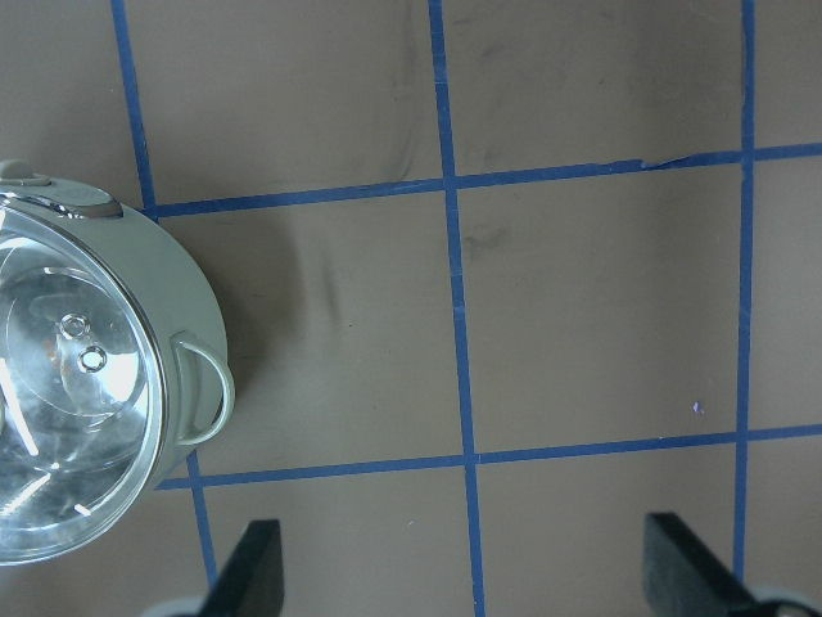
Which way, right or left, should the lid be shifted to be centred horizontally in the image?
[A] left
[B] right
=> [B] right
Straight-line check: does the pot at (116, 375) lie more than 200 millimetres from the fingertips?
[A] No
[B] Yes
=> [B] Yes
Is it true that advancing the gripper 180 millimetres would make its fingertips overshoot the lid?
[A] Yes
[B] No
=> [B] No
